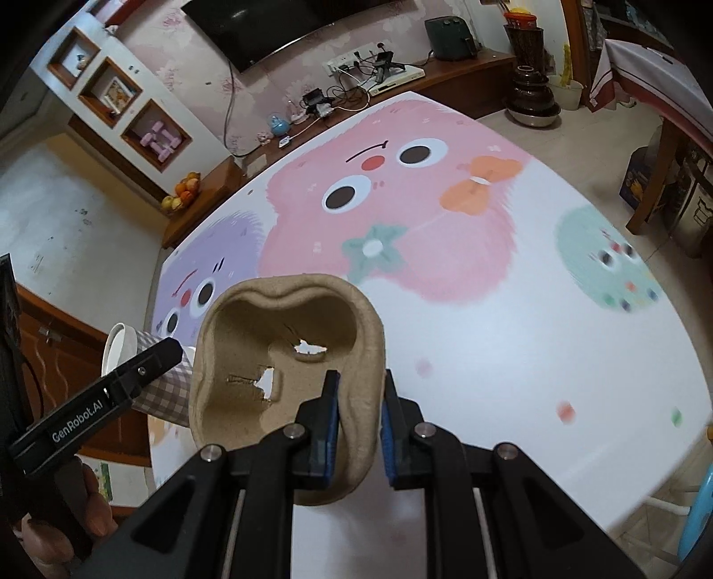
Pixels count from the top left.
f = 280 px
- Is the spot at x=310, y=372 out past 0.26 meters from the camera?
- No.
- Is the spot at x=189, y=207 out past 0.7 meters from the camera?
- Yes.
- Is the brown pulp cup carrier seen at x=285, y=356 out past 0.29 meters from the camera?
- No.
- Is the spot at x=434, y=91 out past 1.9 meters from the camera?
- No.
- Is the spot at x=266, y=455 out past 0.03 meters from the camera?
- Yes.
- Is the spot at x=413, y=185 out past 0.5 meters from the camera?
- No.
